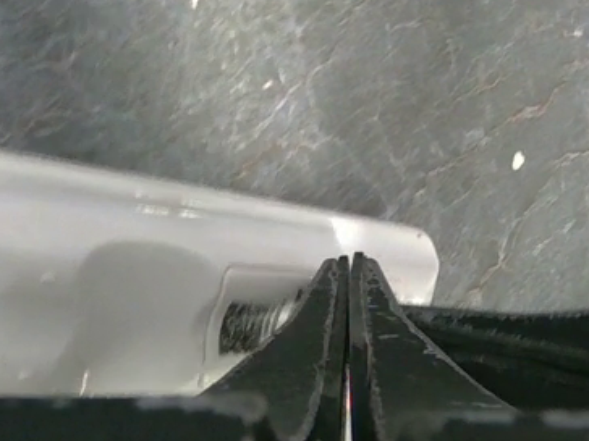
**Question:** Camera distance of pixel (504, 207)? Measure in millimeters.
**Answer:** Pixel (504, 207) sits about 238 mm away.

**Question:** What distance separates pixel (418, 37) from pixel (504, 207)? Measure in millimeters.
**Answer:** Looks like 77 mm.

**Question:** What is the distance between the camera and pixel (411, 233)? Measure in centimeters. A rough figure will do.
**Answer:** That's 18 cm.

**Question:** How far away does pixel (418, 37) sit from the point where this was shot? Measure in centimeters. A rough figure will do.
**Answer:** The camera is 19 cm from pixel (418, 37).

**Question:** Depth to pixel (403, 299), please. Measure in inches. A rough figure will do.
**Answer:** Roughly 7 in from the viewpoint.

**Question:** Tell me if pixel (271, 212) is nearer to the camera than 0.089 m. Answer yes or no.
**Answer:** No.

